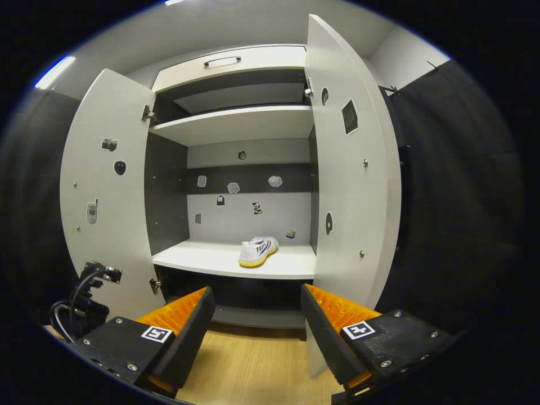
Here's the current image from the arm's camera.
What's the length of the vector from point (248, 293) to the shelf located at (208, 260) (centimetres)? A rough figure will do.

about 24cm

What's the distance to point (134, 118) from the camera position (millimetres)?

about 340mm

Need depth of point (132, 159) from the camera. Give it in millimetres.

about 370mm

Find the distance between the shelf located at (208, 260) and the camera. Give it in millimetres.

about 486mm

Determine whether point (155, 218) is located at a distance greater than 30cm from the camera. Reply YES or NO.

YES

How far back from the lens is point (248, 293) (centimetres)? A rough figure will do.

about 58cm

